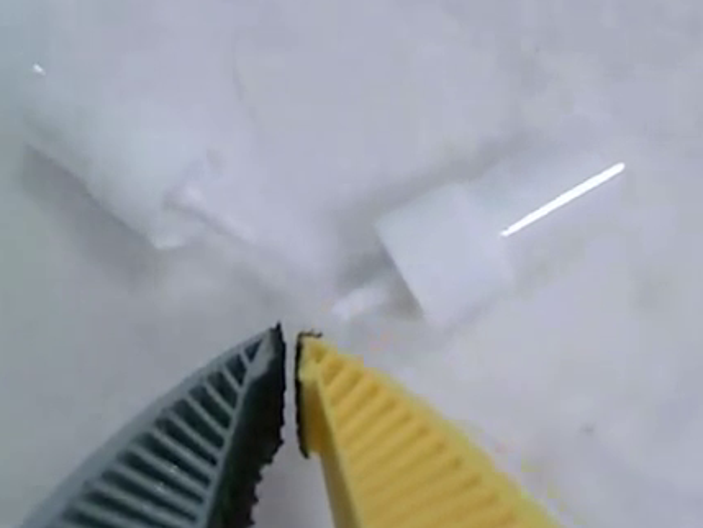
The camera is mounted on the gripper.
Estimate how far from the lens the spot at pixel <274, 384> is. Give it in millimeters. Around 124 millimeters.
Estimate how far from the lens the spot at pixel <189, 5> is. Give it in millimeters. Around 173 millimeters.
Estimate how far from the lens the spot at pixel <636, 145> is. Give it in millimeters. Around 144 millimeters.
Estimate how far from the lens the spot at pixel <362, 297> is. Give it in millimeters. Around 154 millimeters.
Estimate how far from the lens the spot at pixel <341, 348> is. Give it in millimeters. Around 155 millimeters.
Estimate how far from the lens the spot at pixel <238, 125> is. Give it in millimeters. Around 166 millimeters.
